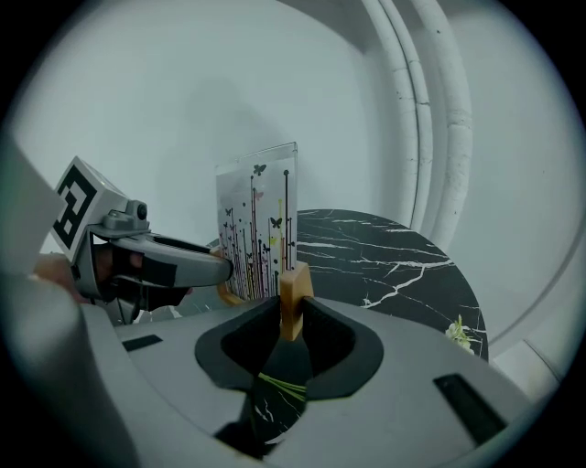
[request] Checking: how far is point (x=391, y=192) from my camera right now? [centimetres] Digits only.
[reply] 68.9
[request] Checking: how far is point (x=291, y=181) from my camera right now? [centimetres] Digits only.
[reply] 9.9
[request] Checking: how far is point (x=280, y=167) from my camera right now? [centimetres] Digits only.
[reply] 9.9
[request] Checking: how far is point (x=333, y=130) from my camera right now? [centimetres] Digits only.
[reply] 52.9
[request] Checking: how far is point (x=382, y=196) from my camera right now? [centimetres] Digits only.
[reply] 75.4
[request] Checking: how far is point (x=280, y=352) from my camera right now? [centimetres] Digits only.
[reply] 15.9
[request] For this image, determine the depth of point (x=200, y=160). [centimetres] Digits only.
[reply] 43.1
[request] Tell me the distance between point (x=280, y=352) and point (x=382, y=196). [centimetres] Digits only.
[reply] 91.1
